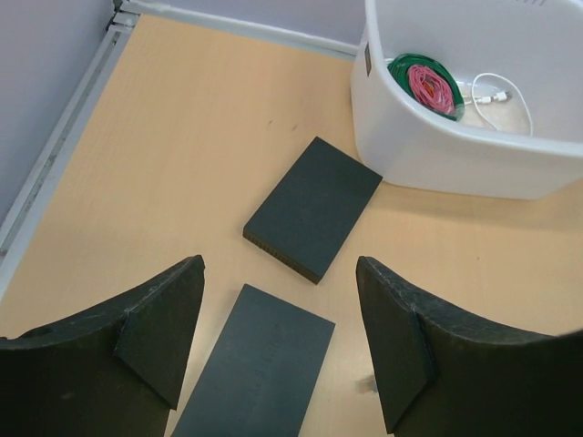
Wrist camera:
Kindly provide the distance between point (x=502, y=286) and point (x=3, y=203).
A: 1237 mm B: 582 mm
B: 582 mm
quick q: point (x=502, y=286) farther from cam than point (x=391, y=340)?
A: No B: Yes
B: Yes
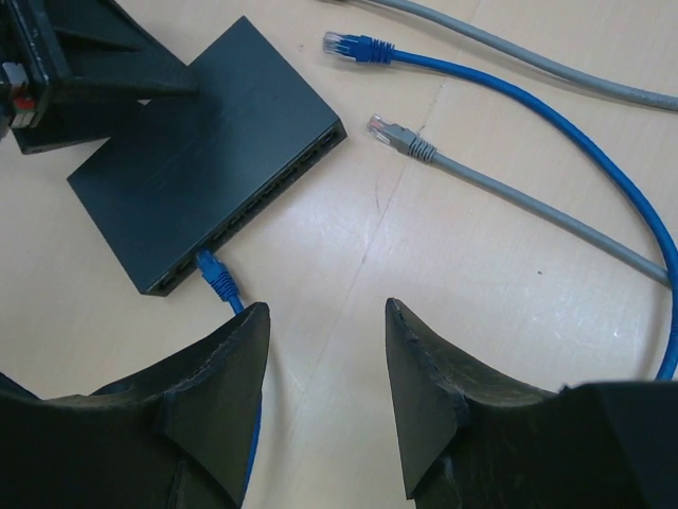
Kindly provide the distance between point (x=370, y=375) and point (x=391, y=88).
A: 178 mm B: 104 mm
A: 178 mm
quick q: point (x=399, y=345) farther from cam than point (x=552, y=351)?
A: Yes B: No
B: No
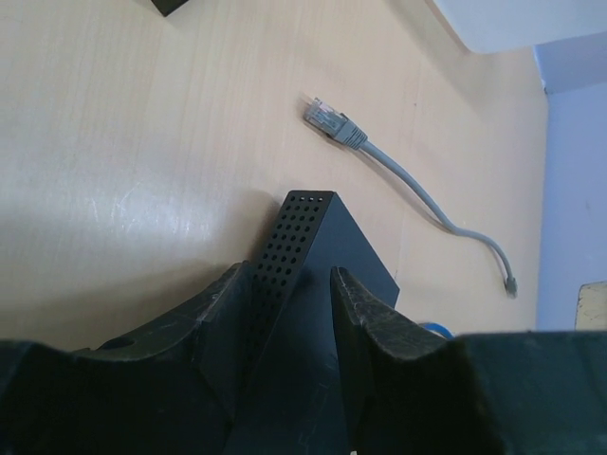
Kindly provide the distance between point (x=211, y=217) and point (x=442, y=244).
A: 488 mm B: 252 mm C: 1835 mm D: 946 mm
B: 252 mm
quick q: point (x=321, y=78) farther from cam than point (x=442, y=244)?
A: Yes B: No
B: No
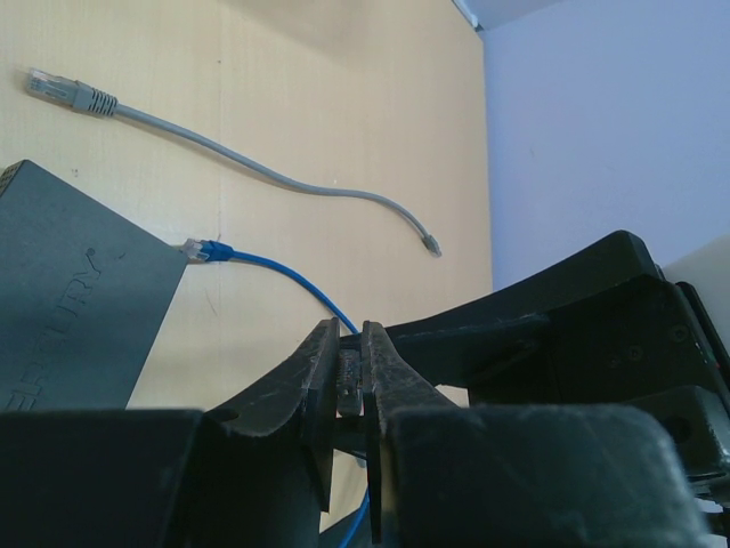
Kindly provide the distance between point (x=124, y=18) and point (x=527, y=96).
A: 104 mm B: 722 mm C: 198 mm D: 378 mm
B: 722 mm
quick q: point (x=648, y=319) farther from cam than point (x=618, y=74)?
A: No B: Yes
A: No
